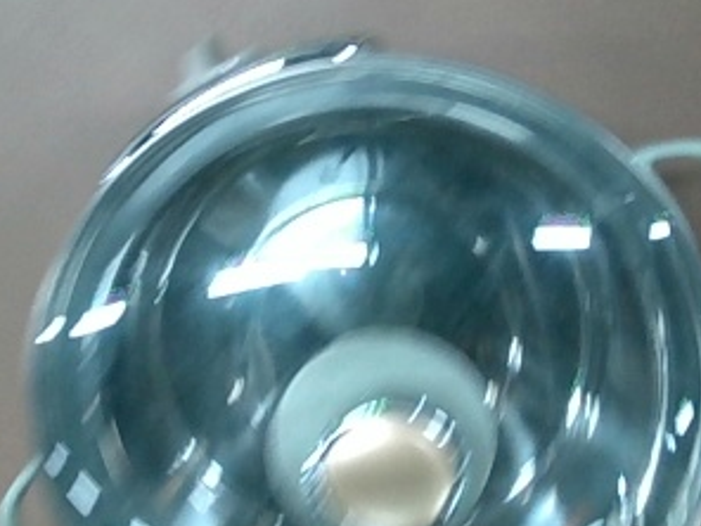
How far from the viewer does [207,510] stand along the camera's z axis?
1.175 ft

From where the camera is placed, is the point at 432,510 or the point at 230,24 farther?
the point at 230,24

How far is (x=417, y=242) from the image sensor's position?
366 millimetres

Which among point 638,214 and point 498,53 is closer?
point 638,214

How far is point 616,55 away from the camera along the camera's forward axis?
426 mm

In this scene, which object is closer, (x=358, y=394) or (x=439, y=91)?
(x=358, y=394)

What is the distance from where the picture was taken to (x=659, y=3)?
16.58 inches

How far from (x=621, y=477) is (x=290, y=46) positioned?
23.4cm

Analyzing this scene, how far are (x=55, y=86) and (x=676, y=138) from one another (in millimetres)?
291

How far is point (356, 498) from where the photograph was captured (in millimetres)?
278

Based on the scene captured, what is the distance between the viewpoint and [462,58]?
0.425m

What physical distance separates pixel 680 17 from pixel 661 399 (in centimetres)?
18.6

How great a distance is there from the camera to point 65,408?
0.328 meters

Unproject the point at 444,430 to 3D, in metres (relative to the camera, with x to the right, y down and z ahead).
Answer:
(0.028, 0.051, 0.282)

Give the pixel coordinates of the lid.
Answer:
(254, 299)

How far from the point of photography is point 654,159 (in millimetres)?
429

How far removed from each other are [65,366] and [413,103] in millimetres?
155

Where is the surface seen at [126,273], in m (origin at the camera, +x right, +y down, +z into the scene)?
(-0.081, 0.004, 0.329)
